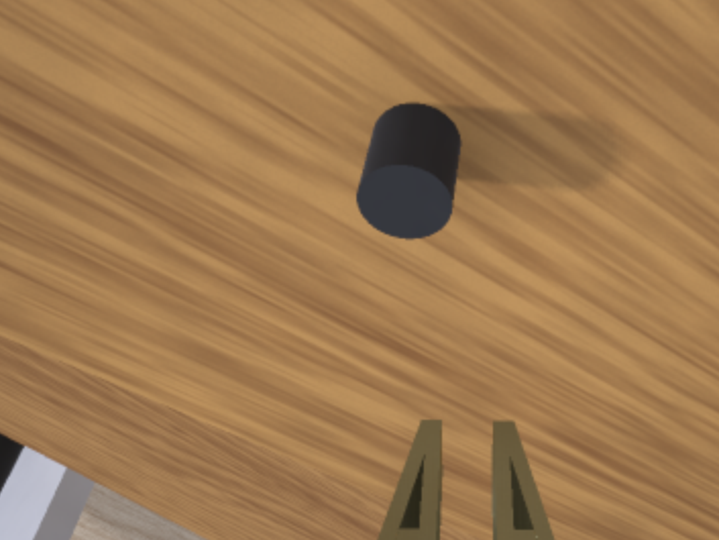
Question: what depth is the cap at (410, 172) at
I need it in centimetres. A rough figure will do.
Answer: Approximately 17 centimetres

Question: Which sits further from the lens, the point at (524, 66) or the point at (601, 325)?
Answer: The point at (601, 325)

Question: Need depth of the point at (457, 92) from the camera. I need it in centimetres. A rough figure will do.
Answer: Approximately 18 centimetres

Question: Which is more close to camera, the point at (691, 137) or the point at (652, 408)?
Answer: The point at (691, 137)

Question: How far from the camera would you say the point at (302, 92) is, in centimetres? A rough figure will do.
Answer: Approximately 19 centimetres

